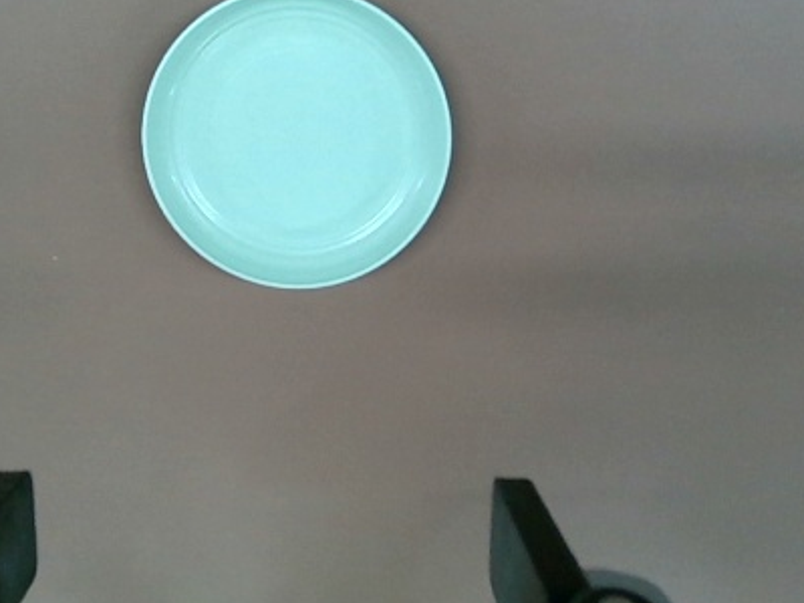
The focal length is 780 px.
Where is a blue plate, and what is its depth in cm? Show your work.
Position in the image: (297, 122)
Edges: (144, 137), (450, 137)
Size in pixels = 450 − 144 = 306 px
Physical size ≈ 19.7 cm
Depth = focal length × physical size / size in pixels = 780 × 19.7 / 306 = 50.2 cm
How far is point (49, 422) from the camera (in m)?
0.588
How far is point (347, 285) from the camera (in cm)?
55.1
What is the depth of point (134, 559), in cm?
62.1
